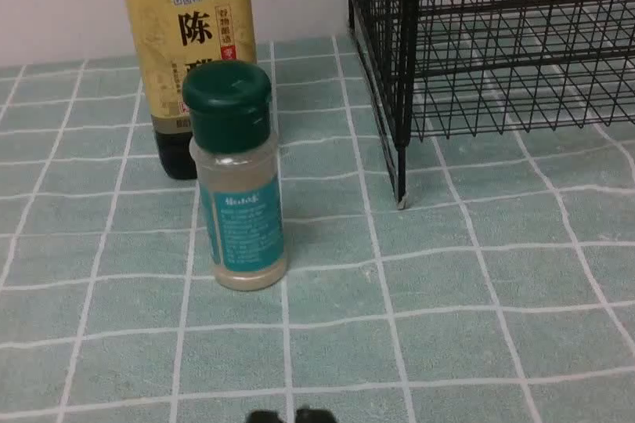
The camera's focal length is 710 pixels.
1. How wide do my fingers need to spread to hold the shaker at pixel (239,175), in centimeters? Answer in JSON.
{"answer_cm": 3.5}
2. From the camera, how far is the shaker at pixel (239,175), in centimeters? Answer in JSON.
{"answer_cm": 29.9}
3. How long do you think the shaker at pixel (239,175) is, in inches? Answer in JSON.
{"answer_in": 4.2}
